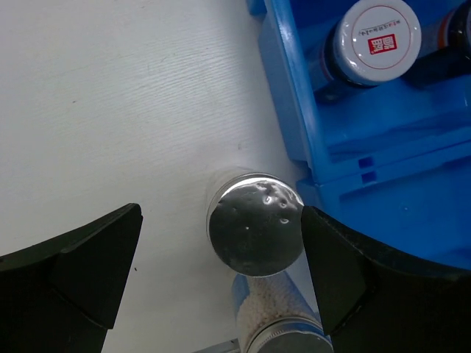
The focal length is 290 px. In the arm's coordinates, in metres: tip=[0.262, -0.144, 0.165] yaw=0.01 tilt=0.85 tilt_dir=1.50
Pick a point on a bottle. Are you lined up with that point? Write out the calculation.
Bottle: pixel (372, 47)
Where the gripper would land if lowered straight down: (218, 209)
Gap right in the image ≈ 0.111 m
Gap up in the image ≈ 0.109 m
Image right, in the arm's axes = (cos(yaw), sin(yaw)) = (cos(0.01), sin(0.01)) = (1.000, 0.010)
Image up, in the arm's axes = (-sin(yaw), cos(yaw)) = (-0.010, 1.000)
Move = gap right × image right + gap up × image up = 0.111 × (1.000, 0.010) + 0.109 × (-0.010, 1.000) = (0.110, 0.110) m
Target = tip + move = (0.262, -0.144) + (0.110, 0.110) = (0.372, -0.034) m
Distance to move = √(0.110² + 0.110²) = 0.156 m
Lined up (within 0.02 m)? 0.156 ≥ 0.02, so no
